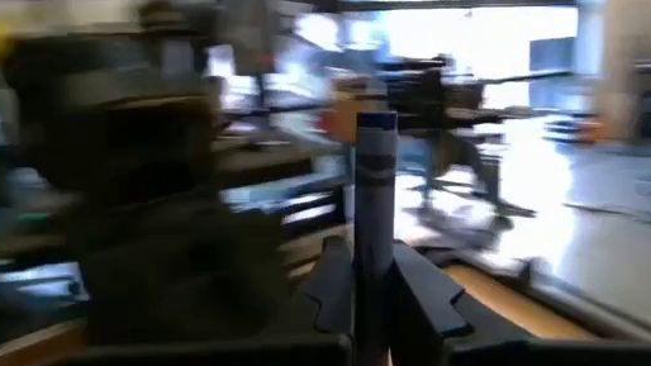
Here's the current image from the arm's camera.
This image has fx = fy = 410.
* **farther from viewpoint the blue crayon at [375, 200] vs the spot at pixel [557, 71]:** The spot at pixel [557, 71].
* **camera range gap the spot at pixel [448, 15] over the spot at pixel [494, 236]:** 1.15 metres.
* **point-to-point distance the spot at pixel [460, 176]–the spot at pixel [448, 15]:** 1.79 metres.
* **est. distance the blue crayon at [375, 200] to the spot at pixel [564, 224]:** 3.19 metres.
* **the spot at pixel [562, 237]/the spot at pixel [460, 176] farther from lens:** The spot at pixel [460, 176].
